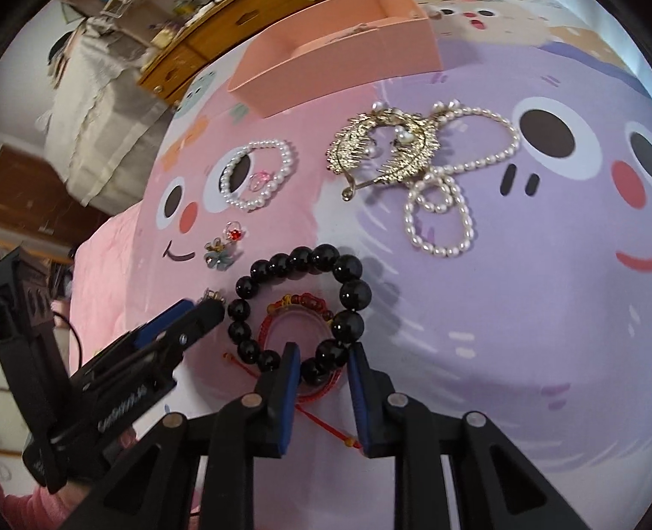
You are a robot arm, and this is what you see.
More than 18 cm between the camera and the surface at (368, 250)? Write 1 for yes and 0 for no.
0
For this image, determine the depth of the surface at (174, 295). I need it in cm. A rough figure will do. Answer in a sentence.
The estimated depth of the surface at (174, 295) from the camera is 22 cm.
Please tell me the depth of the surface at (143, 117) as seen from the camera. I need it in cm. A rough figure will do. Answer in a sentence.
The distance from the camera to the surface at (143, 117) is 87 cm.
Farther one, the surface at (324, 82) or the surface at (413, 302)? Answer in a sentence.
Of the surface at (324, 82) and the surface at (413, 302), the one farther from the camera is the surface at (324, 82).
Work out how far the surface at (454, 84) is from the camera's viewpoint. I need it in cm. A rough figure will do. Tell me briefly.
The depth at the surface at (454, 84) is 14 cm.
How far into the scene is the surface at (454, 103), counting from the camera? I need it in cm. A rough figure will do. Tell me briefly.
The depth at the surface at (454, 103) is 13 cm.
